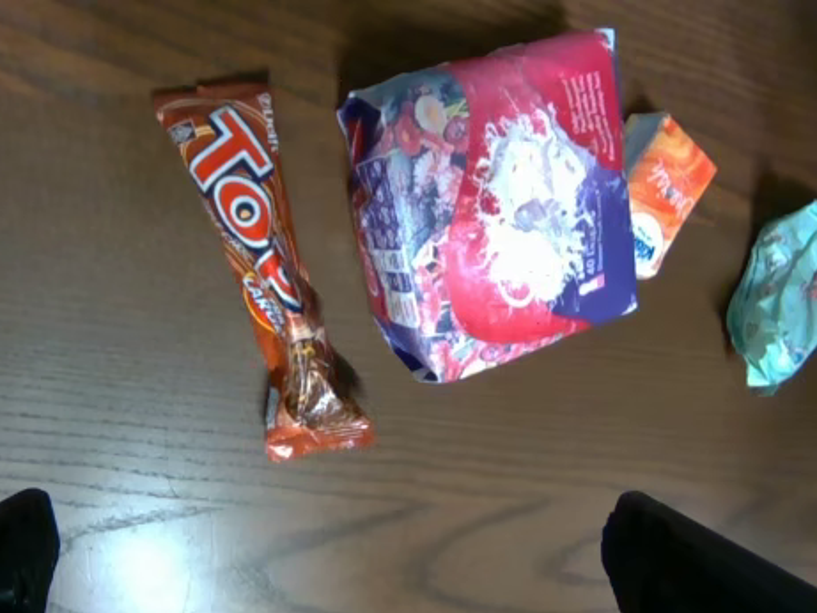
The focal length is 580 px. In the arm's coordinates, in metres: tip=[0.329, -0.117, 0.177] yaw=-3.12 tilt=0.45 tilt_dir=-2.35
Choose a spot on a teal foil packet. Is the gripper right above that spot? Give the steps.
Teal foil packet: pixel (794, 277)
Where the gripper would land: (198, 333)
Offset right in the image ≈ 0.338 m
Offset up in the image ≈ 0.026 m
Image right, in the arm's axes = (cos(yaw), sin(yaw)) = (cos(-3.12), sin(-3.12)) = (-1.000, -0.022)
Image up, in the arm's axes = (-sin(yaw), cos(yaw)) = (0.022, -1.000)
Move = offset right * image right + offset up * image up = 0.338 * (-1.000, -0.022) + 0.026 * (0.022, -1.000) = (-0.337, -0.033) m
Target = tip + move = (0.329, -0.117) + (-0.337, -0.033) = (-0.008, -0.150) m
Distance to move = sqrt((-0.337)^2 + (-0.033)^2) = 0.339 m
Lined up (within 0.02 m)? 0.339 >= 0.02, so no
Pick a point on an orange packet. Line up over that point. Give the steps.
Orange packet: pixel (215, 117)
Where the gripper would land: (198, 333)
Offset right in the image ≈ 0.006 m
Offset up in the image ≈ 0.093 m
Image right, in the arm's axes = (cos(yaw), sin(yaw)) = (cos(-3.12), sin(-3.12)) = (-1.000, -0.022)
Image up, in the arm's axes = (-sin(yaw), cos(yaw)) = (0.022, -1.000)
Move = offset right * image right + offset up * image up = 0.006 * (-1.000, -0.022) + 0.093 * (0.022, -1.000) = (-0.004, -0.093) m
Target = tip + move = (0.329, -0.117) + (-0.004, -0.093) = (0.325, -0.210) m
Distance to move = sqrt((-0.004)^2 + (-0.093)^2) = 0.093 m
Already lined up (within 0.02 m)? 0.093 >= 0.02, so no
